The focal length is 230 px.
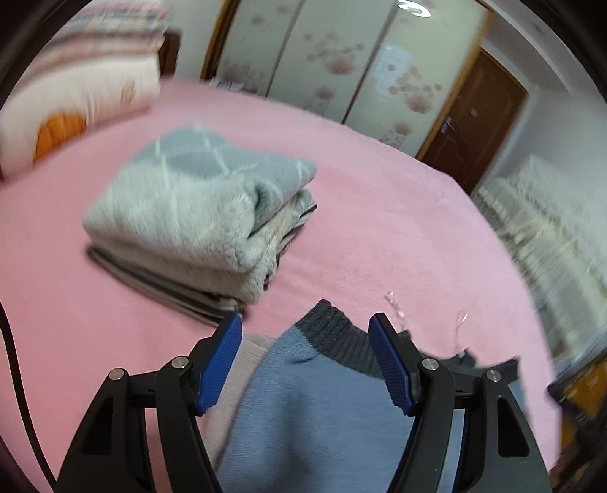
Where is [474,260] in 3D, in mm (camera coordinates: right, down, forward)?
(443, 30, 487)

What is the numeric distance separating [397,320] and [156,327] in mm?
274

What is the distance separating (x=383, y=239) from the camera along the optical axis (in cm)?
40.1

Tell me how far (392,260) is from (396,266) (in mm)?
12

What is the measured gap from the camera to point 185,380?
2.43 inches

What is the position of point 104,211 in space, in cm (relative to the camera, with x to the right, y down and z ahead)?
(-18.1, -3.5, 15.5)

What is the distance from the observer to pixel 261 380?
153 millimetres

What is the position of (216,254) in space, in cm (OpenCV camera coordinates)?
(-5.8, 0.5, 14.9)

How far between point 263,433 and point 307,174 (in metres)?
0.25

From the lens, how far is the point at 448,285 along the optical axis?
363 millimetres

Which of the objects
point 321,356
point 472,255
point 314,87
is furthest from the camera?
point 314,87

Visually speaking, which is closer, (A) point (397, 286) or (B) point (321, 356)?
(B) point (321, 356)

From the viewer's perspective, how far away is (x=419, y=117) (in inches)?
62.39

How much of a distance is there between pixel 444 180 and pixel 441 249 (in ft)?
2.86

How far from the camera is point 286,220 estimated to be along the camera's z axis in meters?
0.25

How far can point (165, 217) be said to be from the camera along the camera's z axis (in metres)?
0.16

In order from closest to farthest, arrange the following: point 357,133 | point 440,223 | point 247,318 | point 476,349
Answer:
point 247,318 < point 476,349 < point 440,223 < point 357,133

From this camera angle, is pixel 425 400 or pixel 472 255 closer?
pixel 425 400

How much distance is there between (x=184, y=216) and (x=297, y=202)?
0.16 metres

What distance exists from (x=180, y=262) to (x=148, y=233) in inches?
1.49

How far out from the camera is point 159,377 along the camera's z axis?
0.190 ft

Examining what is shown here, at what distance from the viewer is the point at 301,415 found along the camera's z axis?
0.14m

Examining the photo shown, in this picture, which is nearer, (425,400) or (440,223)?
(425,400)
